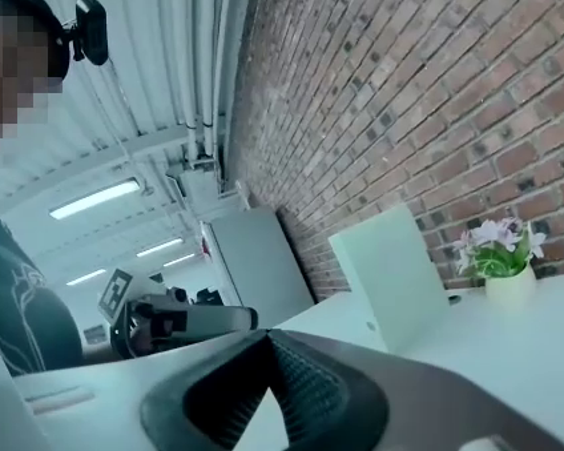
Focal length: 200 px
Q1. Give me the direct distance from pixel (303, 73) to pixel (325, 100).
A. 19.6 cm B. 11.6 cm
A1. A

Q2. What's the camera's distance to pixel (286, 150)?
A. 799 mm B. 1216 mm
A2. B

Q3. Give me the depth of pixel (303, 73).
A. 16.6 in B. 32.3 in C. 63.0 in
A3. B

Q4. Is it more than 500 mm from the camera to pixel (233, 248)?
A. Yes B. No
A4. A

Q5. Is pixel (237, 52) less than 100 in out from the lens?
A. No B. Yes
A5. B

